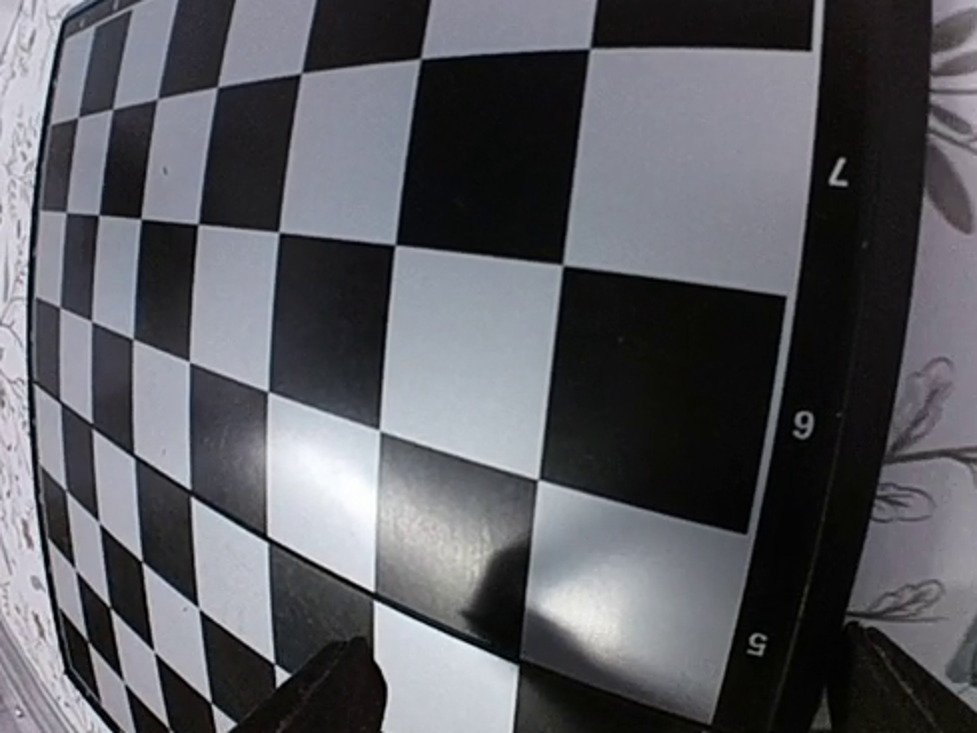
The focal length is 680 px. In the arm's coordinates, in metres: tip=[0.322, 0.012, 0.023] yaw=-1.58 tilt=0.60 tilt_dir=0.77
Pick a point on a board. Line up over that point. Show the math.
Board: pixel (476, 192)
Going straight down, the gripper lands at: (621, 655)
Gap right in the picture ≈ -0.025 m
Gap up in the picture ≈ 0.075 m
Picture right, in the arm's axes = (cos(yaw), sin(yaw)) = (cos(-1.58), sin(-1.58)) = (-0.009, -1.000)
Picture up, in the arm's axes = (-sin(yaw), cos(yaw)) = (1.000, -0.009)
Move = gap right × picture right + gap up × picture up = -0.025 × (-0.009, -1.000) + 0.075 × (1.000, -0.009) = (0.075, 0.024) m
Goal = tip + move = (0.322, 0.012) + (0.075, 0.024) = (0.397, 0.036) m
Length of the move = √(0.075² + 0.024²) = 0.079 m
Already lined up (within 0.02 m)? 0.079 ≥ 0.02, so no
